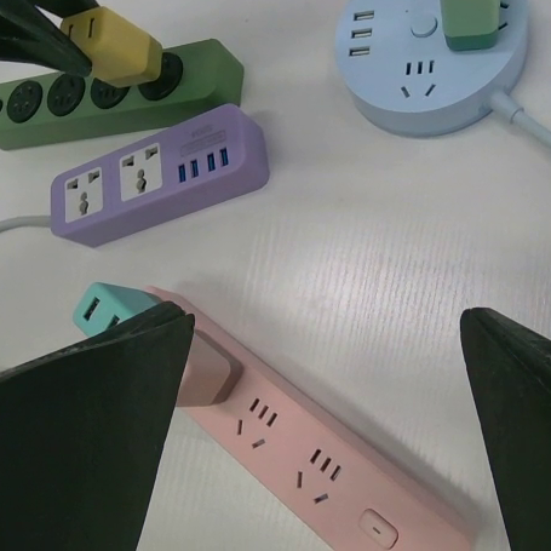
Trimming a strip off just one side edge, which side, left or right, would you crop to cut out the round socket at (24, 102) but keep the purple power strip at (205, 162)? left
Someone behind the camera has a finger on the plug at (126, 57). Should I tell them to slide it right or left to reach the round socket? left
Picture a shutter sliding up over the image from the bottom. Which gets covered first: the purple power strip at (205, 162) or the plug? the purple power strip
If each half of the frame held a separate inventory, which half's inventory, right or left, would contain the green power strip at (53, 108)? left
If a tool sweeps the green power strip at (53, 108) leftward in the camera image, does the green power strip at (53, 108) get closer to the purple power strip at (205, 162)? no
Which way does the plug travel if it's shoved outward, away from the photo's middle, right or left? left
